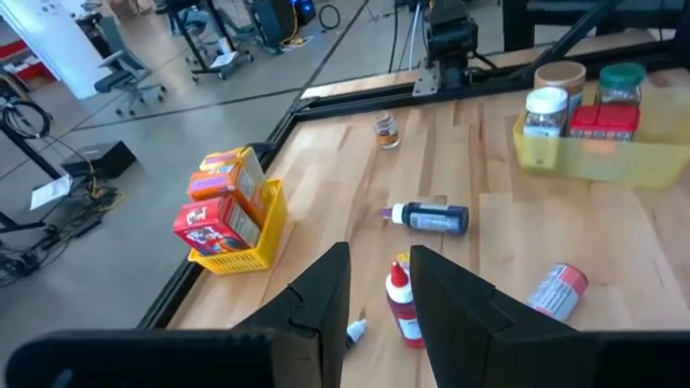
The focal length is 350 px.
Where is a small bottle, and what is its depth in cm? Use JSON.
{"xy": [435, 217], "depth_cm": 44.1}
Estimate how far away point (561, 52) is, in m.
0.60
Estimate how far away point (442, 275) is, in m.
0.08
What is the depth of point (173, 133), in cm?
336.4
